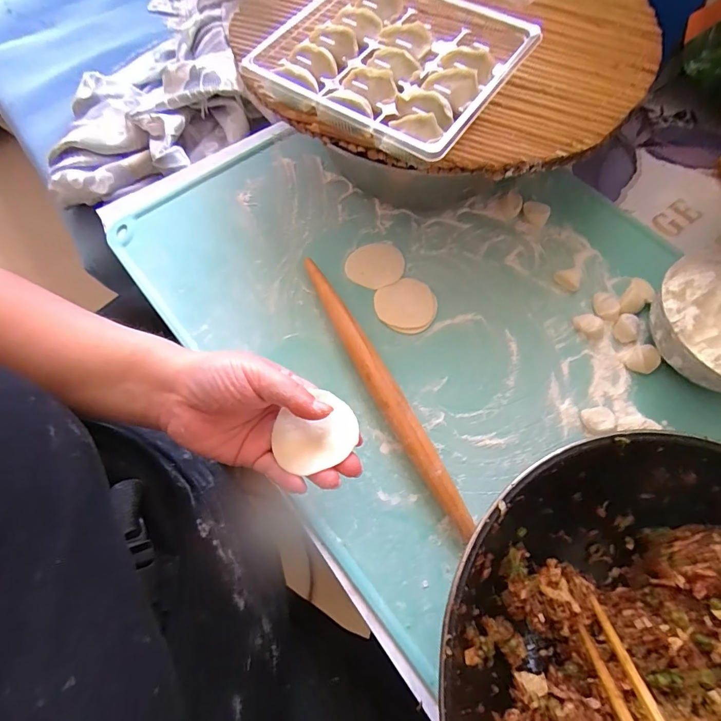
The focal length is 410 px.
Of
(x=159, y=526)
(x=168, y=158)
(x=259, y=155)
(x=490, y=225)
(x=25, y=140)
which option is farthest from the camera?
(x=25, y=140)

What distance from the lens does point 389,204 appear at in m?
0.482

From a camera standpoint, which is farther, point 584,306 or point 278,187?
point 278,187

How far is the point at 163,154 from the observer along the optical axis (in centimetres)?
59.9

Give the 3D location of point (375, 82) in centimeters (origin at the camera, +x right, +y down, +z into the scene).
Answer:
(1.3, -24.6, 36.1)

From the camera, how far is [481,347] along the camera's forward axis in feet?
1.357

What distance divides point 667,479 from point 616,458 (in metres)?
0.052

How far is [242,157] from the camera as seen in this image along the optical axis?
51.9 centimetres

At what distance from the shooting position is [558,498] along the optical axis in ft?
1.046

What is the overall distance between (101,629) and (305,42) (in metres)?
0.469

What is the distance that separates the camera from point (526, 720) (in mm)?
281

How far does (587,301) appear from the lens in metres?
0.433

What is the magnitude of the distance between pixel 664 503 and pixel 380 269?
329 mm

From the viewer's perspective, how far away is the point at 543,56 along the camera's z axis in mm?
406

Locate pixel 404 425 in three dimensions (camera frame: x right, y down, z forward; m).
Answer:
(0.039, 0.058, 0.359)

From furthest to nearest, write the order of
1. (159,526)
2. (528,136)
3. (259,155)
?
(259,155) → (528,136) → (159,526)

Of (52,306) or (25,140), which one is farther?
(25,140)

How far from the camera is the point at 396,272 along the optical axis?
44.2cm

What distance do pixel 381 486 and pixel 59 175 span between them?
0.712 m

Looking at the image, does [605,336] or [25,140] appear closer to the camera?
[605,336]

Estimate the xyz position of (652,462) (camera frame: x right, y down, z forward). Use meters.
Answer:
(0.220, 0.077, 0.307)

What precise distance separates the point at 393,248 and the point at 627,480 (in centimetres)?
31.2

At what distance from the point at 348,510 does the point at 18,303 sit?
0.946 feet
